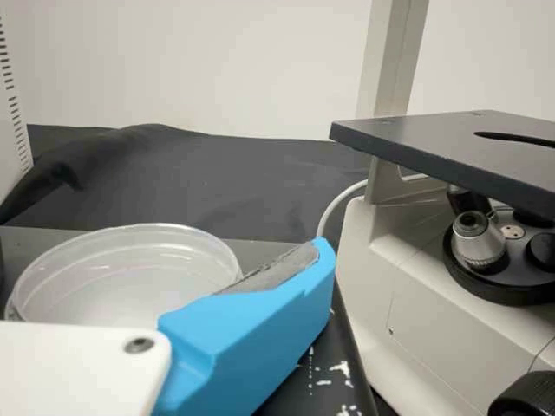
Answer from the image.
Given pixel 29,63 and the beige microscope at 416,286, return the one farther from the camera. pixel 29,63
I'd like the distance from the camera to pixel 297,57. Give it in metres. 0.815 metres
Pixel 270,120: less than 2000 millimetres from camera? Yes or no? yes
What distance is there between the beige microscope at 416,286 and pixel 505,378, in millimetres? 68 millimetres
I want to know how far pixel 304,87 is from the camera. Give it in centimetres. 83.9 centimetres
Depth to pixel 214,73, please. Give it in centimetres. 84.8 centimetres
